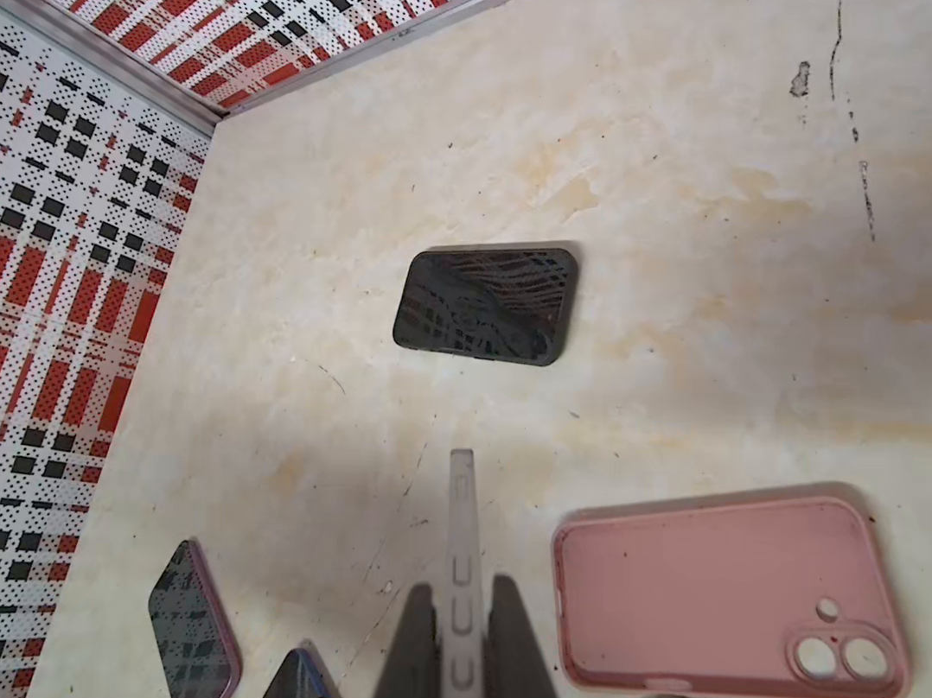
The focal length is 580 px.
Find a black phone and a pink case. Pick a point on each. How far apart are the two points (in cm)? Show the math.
Black phone: at (484, 297), depth ≈ 40.7 cm
Pink case: at (698, 589), depth ≈ 27.7 cm
Difference across the image ≈ 15.9 cm
Depth difference = 40.7 − 27.7 = 13.0 cm
Distance = √(difference across the image² + depth difference²) = √(15.9² + 13.0²) = 20.5 cm
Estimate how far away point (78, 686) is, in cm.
57.9
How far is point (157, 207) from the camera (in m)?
0.83
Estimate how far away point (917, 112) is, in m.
0.29
